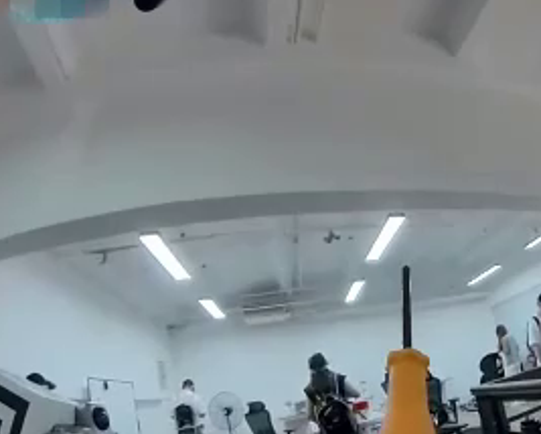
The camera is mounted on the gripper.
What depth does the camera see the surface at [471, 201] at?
About 1722 millimeters
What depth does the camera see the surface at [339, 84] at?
About 2086 millimeters
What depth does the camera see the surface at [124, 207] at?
About 1694 millimeters
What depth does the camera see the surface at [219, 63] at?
About 2212 millimeters
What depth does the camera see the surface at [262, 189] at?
About 1672 millimeters
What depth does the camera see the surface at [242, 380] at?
About 5338 millimeters
